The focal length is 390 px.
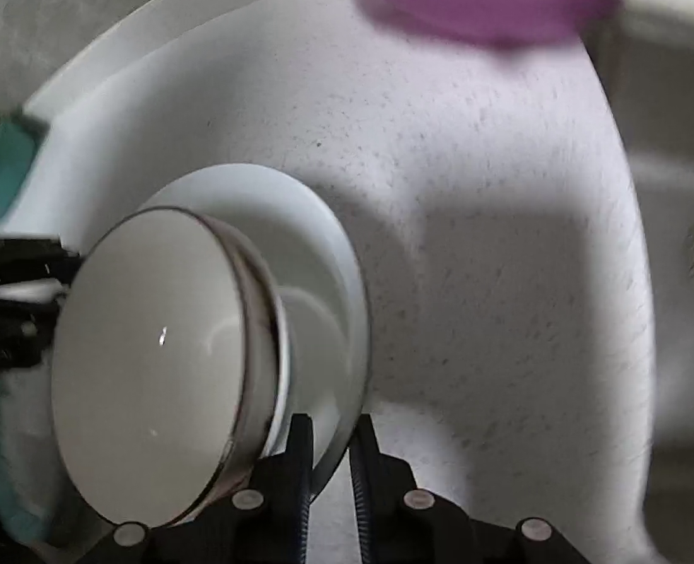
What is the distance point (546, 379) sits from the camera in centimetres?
14.0

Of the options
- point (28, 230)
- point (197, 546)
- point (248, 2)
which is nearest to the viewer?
point (197, 546)

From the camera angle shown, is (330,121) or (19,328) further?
(330,121)

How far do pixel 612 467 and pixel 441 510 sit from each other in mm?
102

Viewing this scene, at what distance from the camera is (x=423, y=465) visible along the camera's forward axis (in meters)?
0.147

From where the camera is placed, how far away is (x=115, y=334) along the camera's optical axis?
135 mm

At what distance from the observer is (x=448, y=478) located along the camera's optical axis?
142 mm

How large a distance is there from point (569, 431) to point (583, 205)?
3.88 inches

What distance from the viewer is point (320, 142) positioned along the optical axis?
8.69 inches

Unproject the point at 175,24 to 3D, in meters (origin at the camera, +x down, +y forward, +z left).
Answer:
(-0.310, 0.354, 0.191)

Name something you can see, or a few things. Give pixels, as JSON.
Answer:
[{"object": "plate", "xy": [324, 244]}]

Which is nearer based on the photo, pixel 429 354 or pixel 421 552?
pixel 421 552

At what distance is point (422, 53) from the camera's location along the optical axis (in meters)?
0.216

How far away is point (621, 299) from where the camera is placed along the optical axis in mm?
135

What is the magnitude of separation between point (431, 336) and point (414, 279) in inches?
1.07

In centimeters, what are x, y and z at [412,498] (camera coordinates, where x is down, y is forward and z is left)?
(4.6, 7.4, -1.5)

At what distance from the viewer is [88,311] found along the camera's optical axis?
137mm

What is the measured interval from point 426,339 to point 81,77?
0.573m
